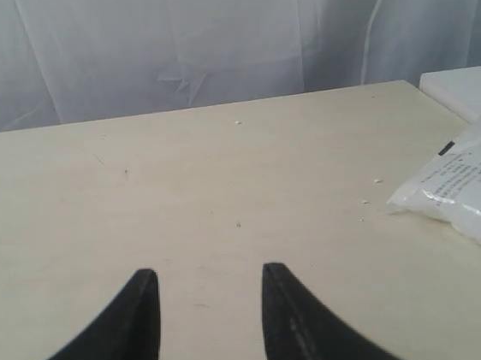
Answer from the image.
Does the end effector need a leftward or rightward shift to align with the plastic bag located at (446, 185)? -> right
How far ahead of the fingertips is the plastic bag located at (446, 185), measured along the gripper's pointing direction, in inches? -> 9.7 inches
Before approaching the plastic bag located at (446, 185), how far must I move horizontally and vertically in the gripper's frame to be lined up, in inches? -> 8.4 inches to the right and 2.3 inches down
